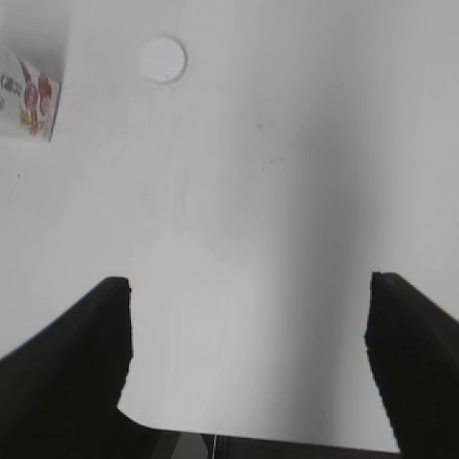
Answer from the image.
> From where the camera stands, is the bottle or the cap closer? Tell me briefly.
That would be the bottle.
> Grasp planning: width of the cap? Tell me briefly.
I'd estimate 1.6 in.
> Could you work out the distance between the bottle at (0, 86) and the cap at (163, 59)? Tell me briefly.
That's roughly 5.2 in.
